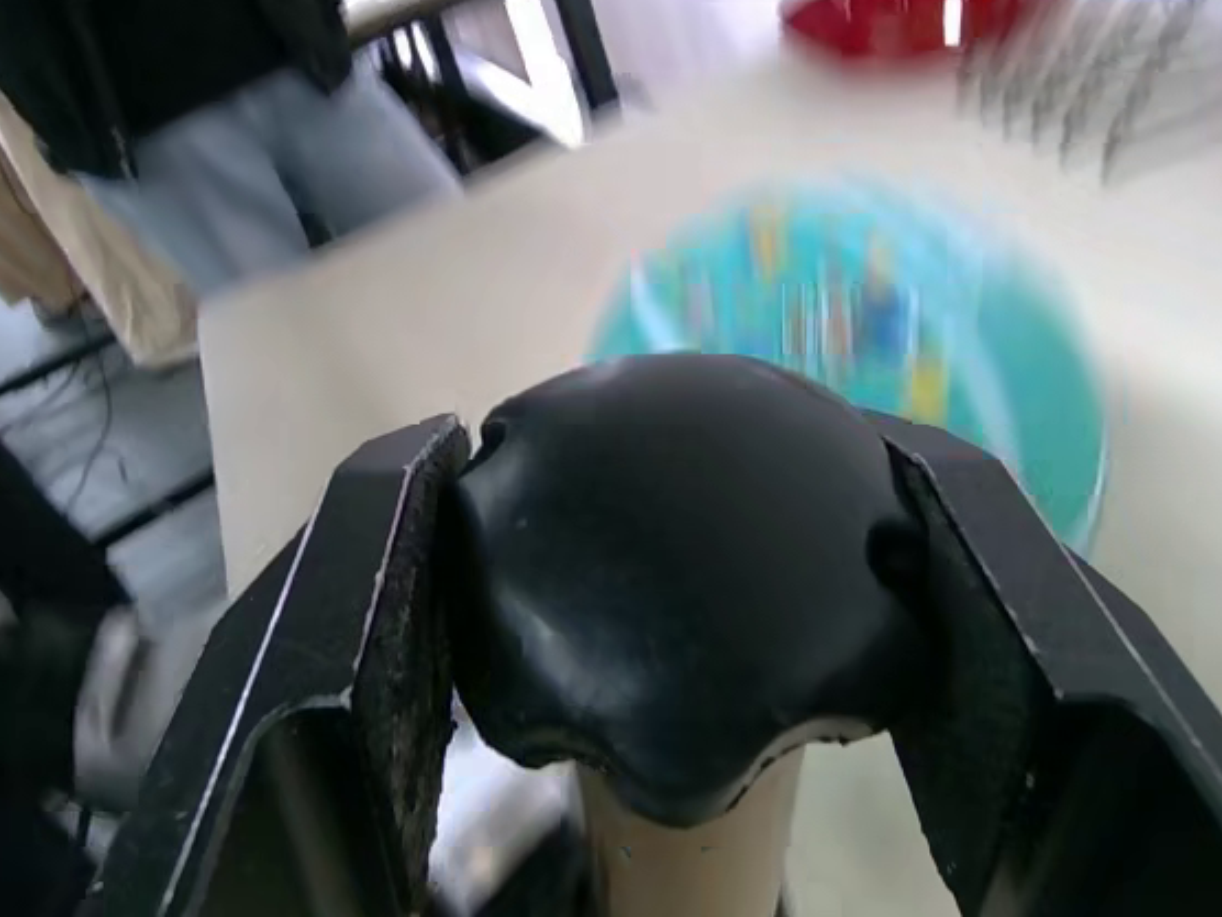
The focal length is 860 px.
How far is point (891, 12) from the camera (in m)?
0.790
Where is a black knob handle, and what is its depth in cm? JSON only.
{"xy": [684, 526], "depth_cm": 6.9}
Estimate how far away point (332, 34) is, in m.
1.027
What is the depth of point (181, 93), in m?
0.978
